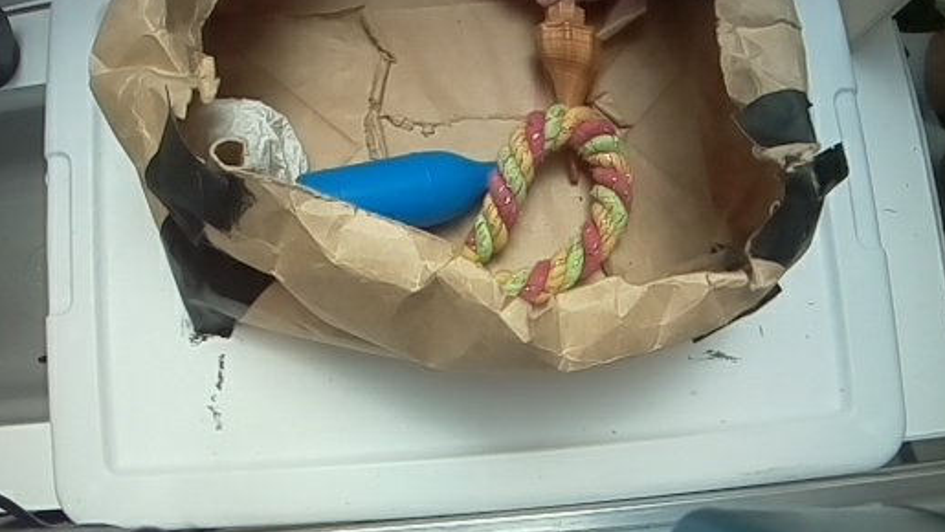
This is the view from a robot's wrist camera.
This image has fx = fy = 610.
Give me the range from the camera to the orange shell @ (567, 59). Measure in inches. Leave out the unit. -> 10.6
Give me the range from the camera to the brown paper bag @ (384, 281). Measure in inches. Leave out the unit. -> 7.3
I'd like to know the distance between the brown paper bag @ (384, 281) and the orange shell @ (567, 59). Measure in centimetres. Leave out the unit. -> 16.1
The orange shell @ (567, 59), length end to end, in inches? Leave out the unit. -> 1.8
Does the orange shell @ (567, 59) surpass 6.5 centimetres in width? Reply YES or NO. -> NO
